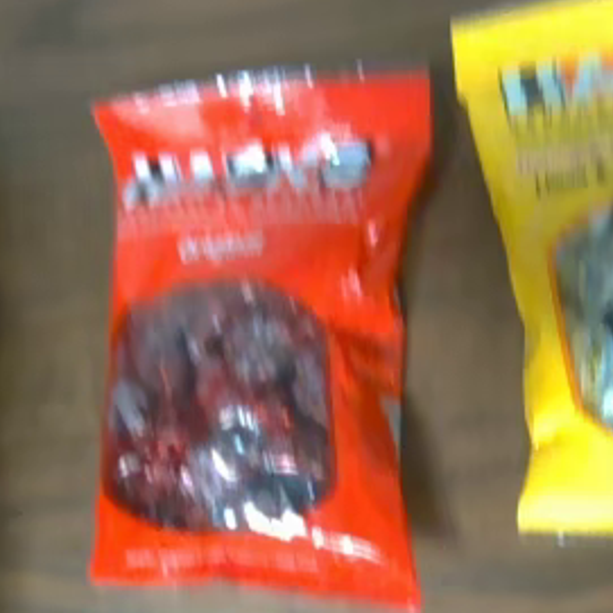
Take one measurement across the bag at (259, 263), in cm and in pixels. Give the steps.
Physical size: about 16.3 cm
Edge pixels: (253, 581), (263, 72)
Apparent size = sqrt((263 - 253)^2 + (581 - 72)^2) = 509 px
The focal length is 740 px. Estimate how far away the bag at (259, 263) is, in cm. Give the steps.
Distance from the camera = focal length * physical size / apparent size = 740 * 16.3 / 509 = 23.7 cm
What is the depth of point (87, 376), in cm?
26.7
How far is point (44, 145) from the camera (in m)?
0.29
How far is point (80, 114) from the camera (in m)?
0.29
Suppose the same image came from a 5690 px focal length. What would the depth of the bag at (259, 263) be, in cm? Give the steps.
Distance from the camera = focal length * physical size / apparent size = 5690 * 16.3 / 509 = 182.2 cm
